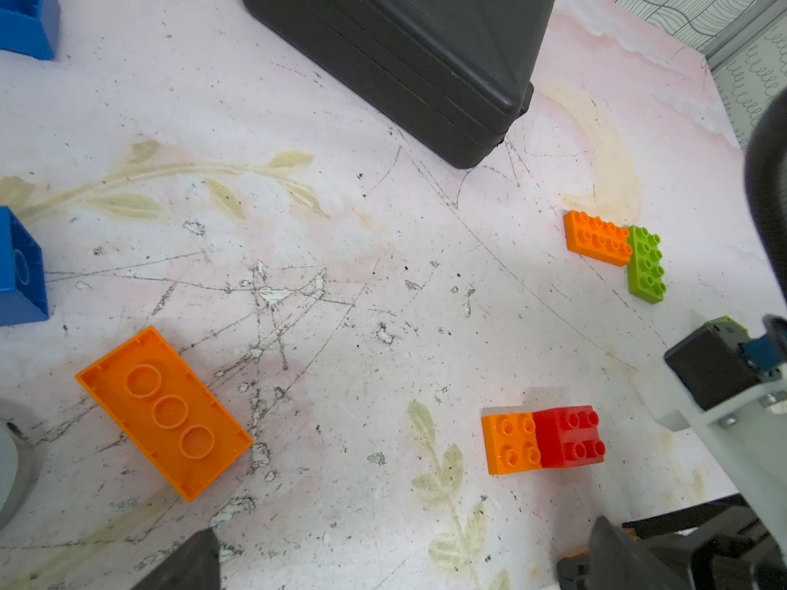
<question>If the photo were rotated 180 degrees, which side of the orange brick near x=192, y=439 would the green square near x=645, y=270 be on, right or left?</question>
<answer>Left</answer>
<question>Is less or more of the green square found on the photo's right half than on its left half?</question>
<answer>More</answer>
<question>Rejecting the object shown higher in the frame, which of the orange brick near x=192, y=439 or the green square would be chosen?</question>
<answer>The orange brick</answer>
<question>To get the orange brick near x=192, y=439 sharp after focusing on the green square, would the focus have to move closer in?</question>
<answer>Yes</answer>
<question>Discarding the one that sits lower in the picture, which of the green square or the orange brick near x=192, y=439 is kept?</question>
<answer>The green square</answer>
<question>If the camera may only move in a straight line, which of the green square or the orange brick near x=192, y=439 is the longer trip to bump?</question>
<answer>The green square</answer>
